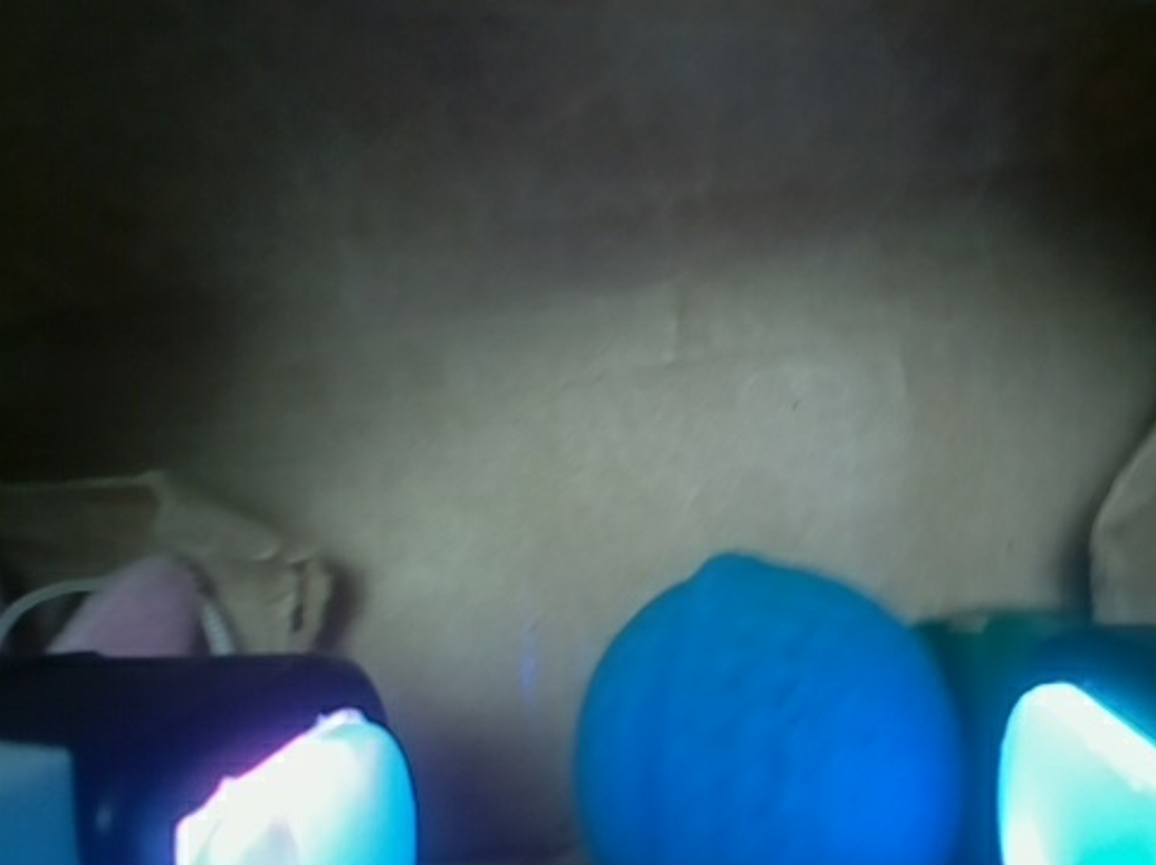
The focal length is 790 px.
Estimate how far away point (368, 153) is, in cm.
9.3
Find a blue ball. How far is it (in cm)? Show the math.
Pixel: (768, 782)
Edges: (591, 684), (947, 862)
Size in the image = sqrt((947 - 591)^2 + (862 - 684)^2) = 398 px
Real size ≈ 3.7 cm
Distance = focal length * real size / size in the image = 790 * 3.7 / 398 = 7.3 cm
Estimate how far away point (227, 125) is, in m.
0.085
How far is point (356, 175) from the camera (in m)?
0.095
